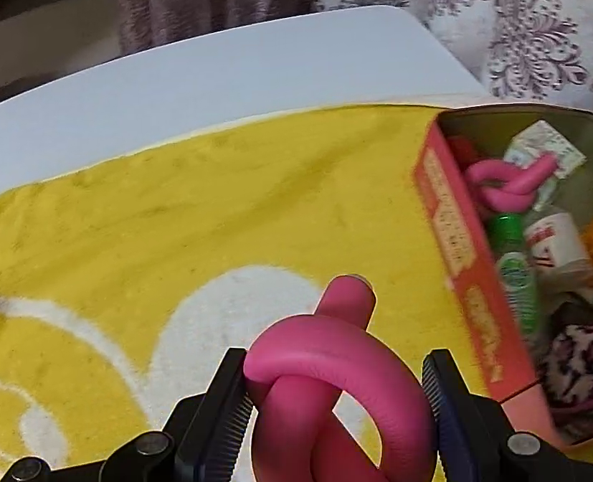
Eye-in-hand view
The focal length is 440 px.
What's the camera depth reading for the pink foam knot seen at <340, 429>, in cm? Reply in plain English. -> Roughly 9.9 cm.
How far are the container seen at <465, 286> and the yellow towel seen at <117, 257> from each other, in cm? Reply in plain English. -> It's about 24.0 cm.
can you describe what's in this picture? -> a black gripper is around a pink knotted object above a yellow and white cloth on a table, with a box of assorted items to the right.
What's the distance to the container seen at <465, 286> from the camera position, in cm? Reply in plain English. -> It's 26.7 cm away.
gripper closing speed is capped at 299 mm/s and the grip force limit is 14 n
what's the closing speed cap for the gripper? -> the gripper's closing speed is capped at 299 mm/s.
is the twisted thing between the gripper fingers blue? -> no, it's pink
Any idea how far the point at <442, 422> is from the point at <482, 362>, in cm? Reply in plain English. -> Roughly 18.4 cm.
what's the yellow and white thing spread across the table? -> a cloth or towel
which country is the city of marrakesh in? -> marrakesh is in morocco.
